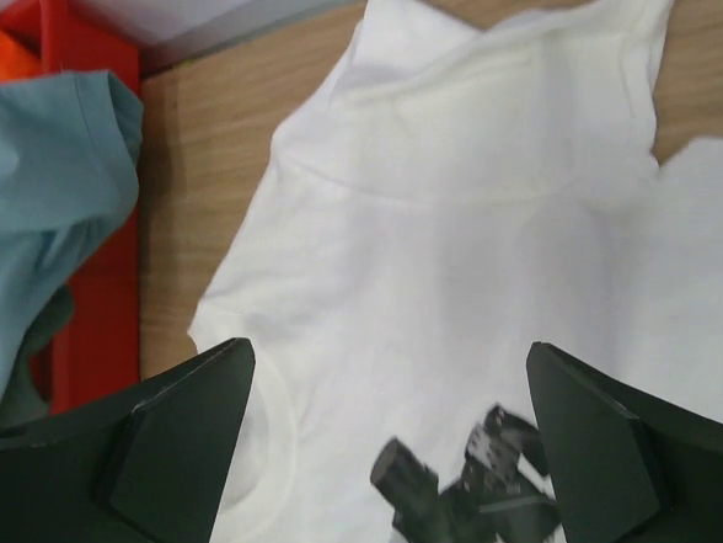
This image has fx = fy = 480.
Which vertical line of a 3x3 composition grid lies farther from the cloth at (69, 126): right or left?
right

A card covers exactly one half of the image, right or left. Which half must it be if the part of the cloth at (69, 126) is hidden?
left

